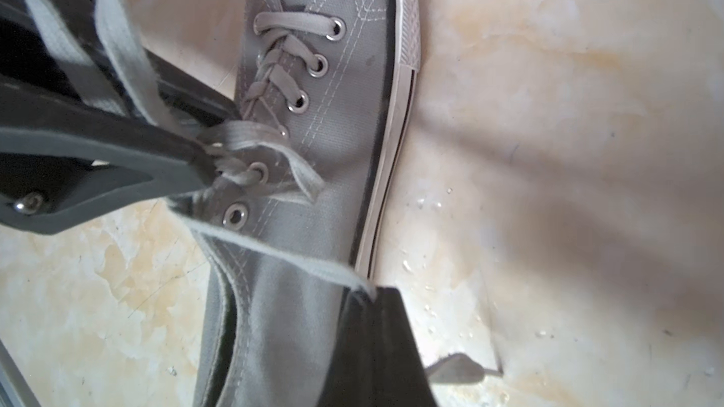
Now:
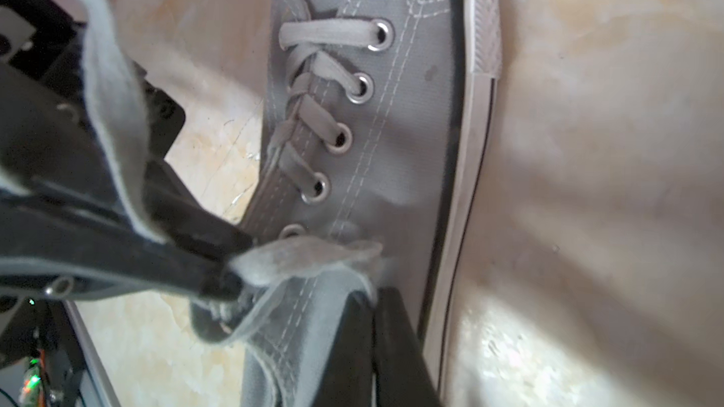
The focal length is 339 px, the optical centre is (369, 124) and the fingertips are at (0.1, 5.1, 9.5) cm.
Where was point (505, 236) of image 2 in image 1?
[416, 184]
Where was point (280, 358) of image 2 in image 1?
[239, 272]
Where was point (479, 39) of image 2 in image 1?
[405, 41]
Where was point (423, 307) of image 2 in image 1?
[358, 229]
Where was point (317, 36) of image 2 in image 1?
[288, 23]
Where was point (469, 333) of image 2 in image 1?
[390, 255]
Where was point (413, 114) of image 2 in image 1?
[356, 87]
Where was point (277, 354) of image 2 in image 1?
[237, 269]
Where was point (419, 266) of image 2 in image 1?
[356, 197]
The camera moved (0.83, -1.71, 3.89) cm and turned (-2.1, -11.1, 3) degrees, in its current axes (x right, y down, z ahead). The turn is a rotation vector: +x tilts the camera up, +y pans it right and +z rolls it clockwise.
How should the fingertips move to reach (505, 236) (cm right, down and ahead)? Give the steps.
Match in image 1: (416, 184)
Lens distortion: small
Corrected for the turn = (416, 184) rotated by (2.1, 11.1, -3) degrees = (488, 169)
Parallax in y = 169 − 236 = -67 px
Pixels from centre = 169 − 124 = 45 px
Depth = (focal length × move down − pixels from centre × move ahead) / parallax = (339 × (-1.71) − 45 × 3.89) / (-67) = (-579.69 − 175.05) / (-67) = -754.74 / (-67) = 11.3 cm
Right of the camera ≈ 4.5 cm
Down from the camera ≈ 3.5 cm
From the fingertips = (right, down, depth) − fingertips = (4.5, 3.5, 11.3) − (0.1, 5.1, 9.5) = (4.4, -1.6, 1.8) cm
Between the fingers? no
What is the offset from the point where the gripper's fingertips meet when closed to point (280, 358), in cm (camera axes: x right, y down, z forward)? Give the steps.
Match in image 1: (239, 272)
Lens distortion: small
Corrected for the turn = (239, 272) rotated by (2.1, 11.1, -3) degrees = (318, 255)
Parallax in y = 255 − 358 = -103 px
Pixels from centre = 255 − 124 = 131 px
Depth = (focal length × move down − pixels from centre × move ahead) / parallax = (339 × (-1.71) − 131 × 3.89) / (-103) = (-579.69 − 509.59) / (-103) = -1089.28 / (-103) = 10.6 cm
Right of the camera ≈ -2.8 cm
Down from the camera ≈ 6.9 cm
From the fingertips = (right, down, depth) − fingertips = (-2.8, 6.9, 10.6) − (0.1, 5.1, 9.5) = (-2.9, 1.8, 1.1) cm
Between the fingers? no
